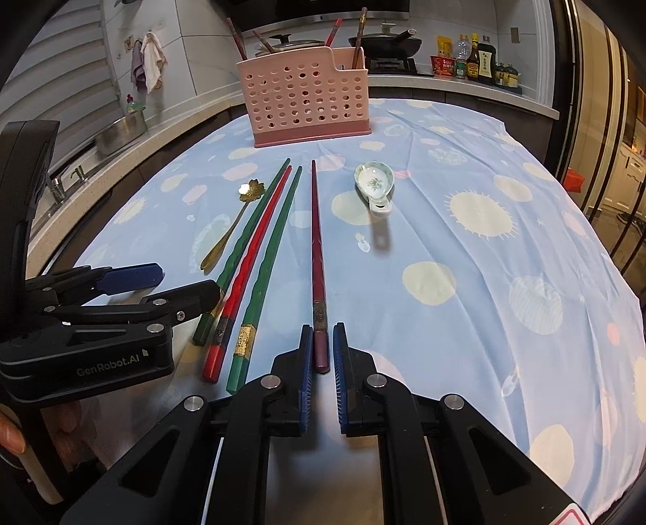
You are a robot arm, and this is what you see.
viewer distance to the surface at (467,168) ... 23.9 cm.
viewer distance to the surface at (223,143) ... 40.4 cm.
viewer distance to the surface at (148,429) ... 9.4 cm.
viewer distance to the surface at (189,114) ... 61.9 cm.
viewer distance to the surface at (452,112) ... 42.1 cm.
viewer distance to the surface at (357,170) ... 22.3 cm.
